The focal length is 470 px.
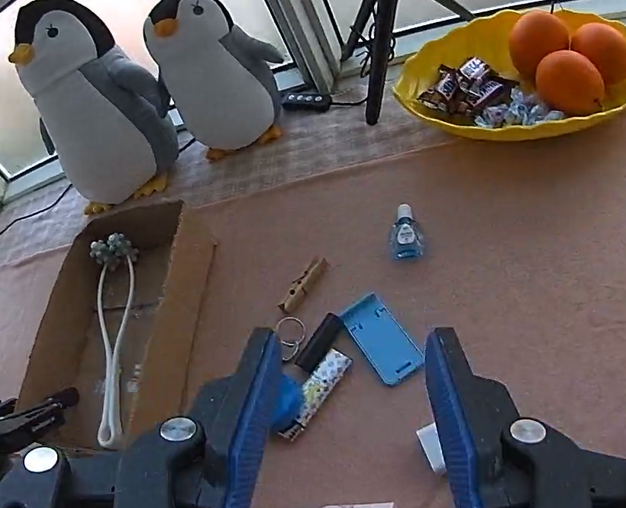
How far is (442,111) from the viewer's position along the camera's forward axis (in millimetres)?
462

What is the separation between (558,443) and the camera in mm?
72

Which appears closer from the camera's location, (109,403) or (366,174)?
(109,403)

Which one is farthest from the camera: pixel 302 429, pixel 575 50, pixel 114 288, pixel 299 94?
pixel 299 94

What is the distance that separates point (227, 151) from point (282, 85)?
121 millimetres

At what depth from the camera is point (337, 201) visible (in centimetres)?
47.6

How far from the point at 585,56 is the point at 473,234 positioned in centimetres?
22.0

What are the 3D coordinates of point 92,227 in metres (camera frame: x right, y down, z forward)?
(-0.260, -0.027, 0.514)

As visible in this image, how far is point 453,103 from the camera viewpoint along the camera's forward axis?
1.505 feet

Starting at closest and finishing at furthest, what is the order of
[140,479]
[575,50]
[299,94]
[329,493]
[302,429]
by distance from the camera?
[140,479] → [329,493] → [302,429] → [575,50] → [299,94]

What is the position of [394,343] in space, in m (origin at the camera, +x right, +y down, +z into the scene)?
(0.063, 0.071, 0.363)

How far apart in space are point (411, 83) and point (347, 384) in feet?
1.054

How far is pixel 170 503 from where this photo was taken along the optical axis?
0.217ft

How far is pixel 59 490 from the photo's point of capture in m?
0.067

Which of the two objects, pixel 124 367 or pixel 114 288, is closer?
pixel 124 367

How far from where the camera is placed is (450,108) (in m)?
0.459

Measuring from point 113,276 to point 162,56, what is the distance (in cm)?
26.1

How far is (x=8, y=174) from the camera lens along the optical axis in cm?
79.0

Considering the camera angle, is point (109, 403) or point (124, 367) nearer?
point (109, 403)

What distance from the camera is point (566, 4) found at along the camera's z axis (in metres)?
0.509

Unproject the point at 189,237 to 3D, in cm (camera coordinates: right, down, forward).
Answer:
(-12.0, -1.5, 45.0)

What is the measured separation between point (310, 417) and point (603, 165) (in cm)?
34.6

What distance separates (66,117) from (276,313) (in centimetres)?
37.0
